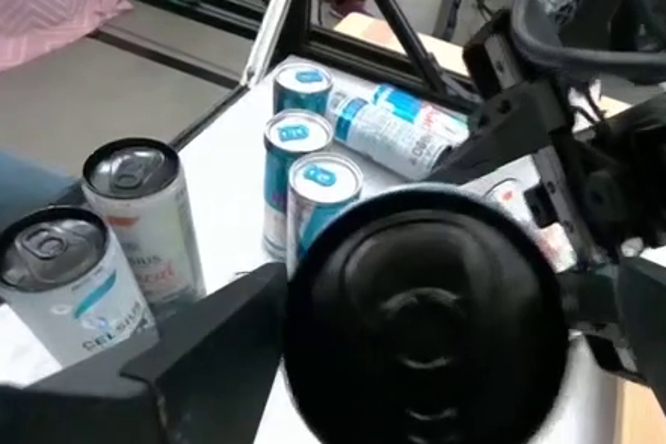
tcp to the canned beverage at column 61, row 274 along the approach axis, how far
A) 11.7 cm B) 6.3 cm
A
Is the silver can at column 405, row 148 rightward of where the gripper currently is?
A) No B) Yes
A
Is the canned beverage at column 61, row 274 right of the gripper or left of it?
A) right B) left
B
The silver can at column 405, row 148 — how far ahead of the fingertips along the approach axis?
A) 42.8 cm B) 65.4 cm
A
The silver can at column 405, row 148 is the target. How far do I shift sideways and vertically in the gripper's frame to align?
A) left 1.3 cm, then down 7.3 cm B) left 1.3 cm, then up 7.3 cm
A
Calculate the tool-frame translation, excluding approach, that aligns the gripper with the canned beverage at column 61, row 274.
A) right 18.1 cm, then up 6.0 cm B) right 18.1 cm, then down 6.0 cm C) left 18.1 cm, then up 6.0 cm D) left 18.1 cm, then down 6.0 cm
D
